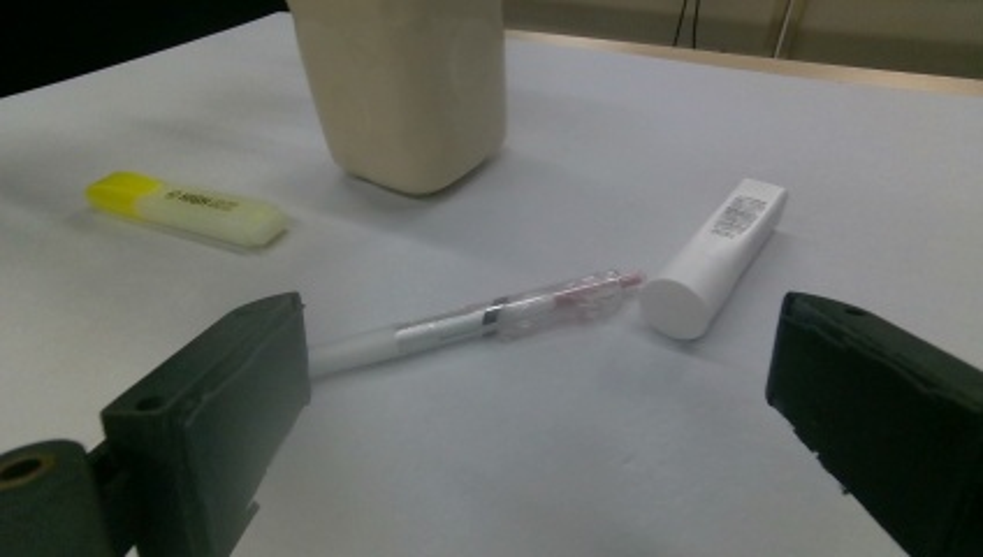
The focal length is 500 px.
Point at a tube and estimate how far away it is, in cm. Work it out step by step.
Position in the image: (715, 254)
Endpoints: (692, 240), (744, 276)
Span in the image = √((744 - 692)² + (276 - 240)²) = 63 px
Real span ≈ 2.3 cm
Distance from the camera = focal length × real span / span in the image = 500 × 2.3 / 63 = 18.3 cm
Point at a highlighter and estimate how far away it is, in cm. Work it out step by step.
Position in the image: (184, 212)
Endpoints: (181, 231), (191, 188)
Span in the image = √((191 - 181)² + (231 - 188)²) = 44 px
Real span ≈ 2.2 cm
Distance from the camera = focal length × real span / span in the image = 500 × 2.2 / 44 = 25.0 cm
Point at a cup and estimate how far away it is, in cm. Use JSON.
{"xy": [406, 93], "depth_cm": 21.6}
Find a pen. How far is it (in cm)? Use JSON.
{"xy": [476, 321], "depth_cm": 18.0}
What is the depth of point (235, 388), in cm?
6.5
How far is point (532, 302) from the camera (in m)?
0.184
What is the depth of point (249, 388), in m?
0.068
